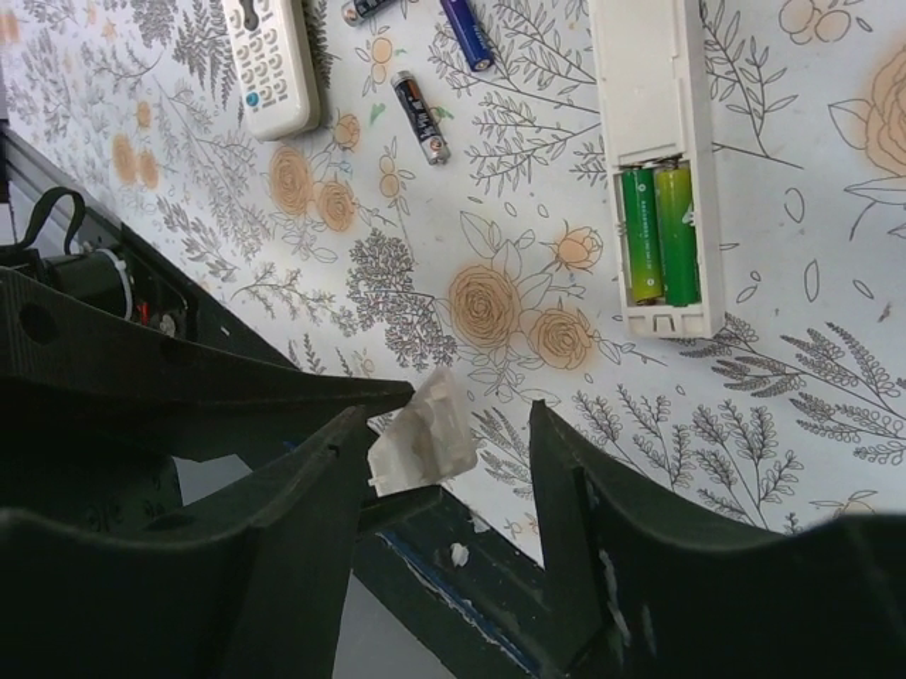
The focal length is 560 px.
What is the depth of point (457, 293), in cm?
26.6
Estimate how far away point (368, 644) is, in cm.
39.8
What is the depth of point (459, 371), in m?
0.28
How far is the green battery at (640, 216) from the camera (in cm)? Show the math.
True size ≈ 4.4 cm
Endpoints: (637, 168), (648, 303)
Size in pixels = √((648 - 637)² + (303 - 168)²) = 135 px
Depth = focal length × true size / size in pixels = 560 × 4.4 / 135 = 18.3 cm
